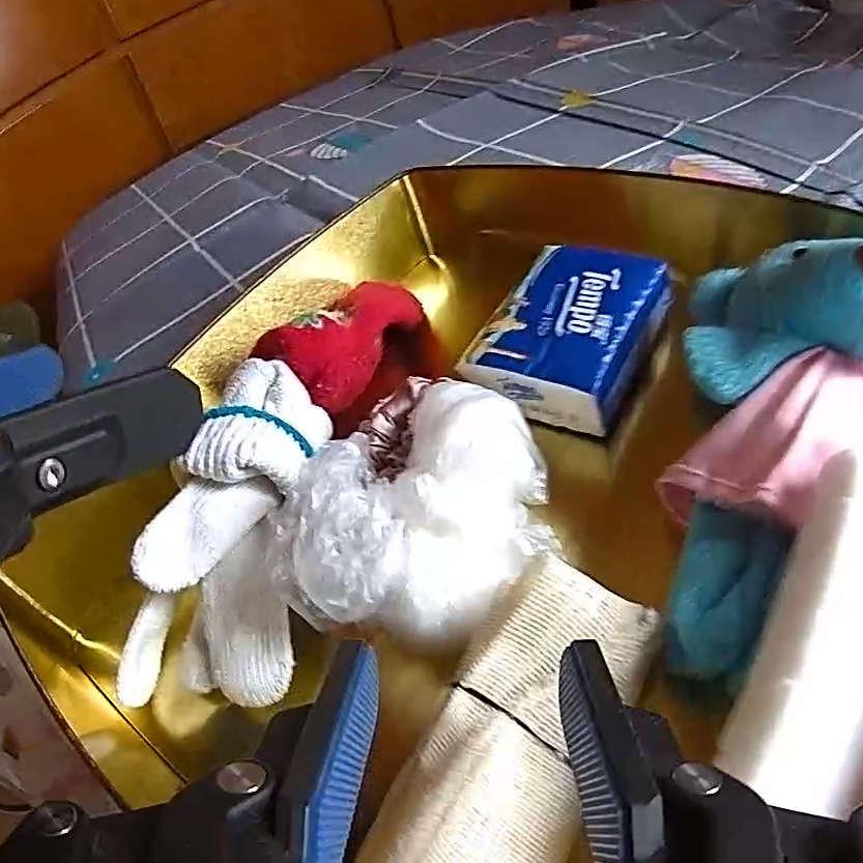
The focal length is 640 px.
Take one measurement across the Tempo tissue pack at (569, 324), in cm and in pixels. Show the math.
Real size ~ 5.5 cm
Opposite edges: (513, 291), (643, 368)
Size in the image = sqrt((643 - 513)**2 + (368 - 291)**2) = 151 px
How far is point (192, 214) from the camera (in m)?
0.470
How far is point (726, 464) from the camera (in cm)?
16.0
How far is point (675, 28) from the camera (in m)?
0.558
